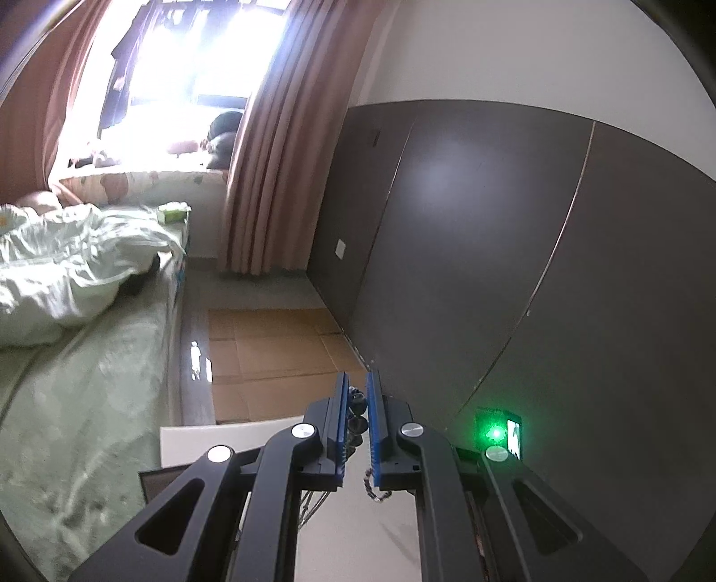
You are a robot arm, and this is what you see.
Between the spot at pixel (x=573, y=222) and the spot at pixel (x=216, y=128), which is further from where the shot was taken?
The spot at pixel (x=216, y=128)
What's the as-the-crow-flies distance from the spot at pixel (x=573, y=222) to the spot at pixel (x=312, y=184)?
1.42 meters
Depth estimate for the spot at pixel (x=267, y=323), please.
1.36 meters
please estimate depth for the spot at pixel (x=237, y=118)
1.33 meters
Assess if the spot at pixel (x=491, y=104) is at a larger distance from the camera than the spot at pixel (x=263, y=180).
No
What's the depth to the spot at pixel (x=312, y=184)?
1.53 meters
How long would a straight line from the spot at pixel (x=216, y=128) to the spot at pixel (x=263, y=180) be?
0.63 meters
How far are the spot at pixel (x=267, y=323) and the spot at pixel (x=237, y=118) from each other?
1.33 meters
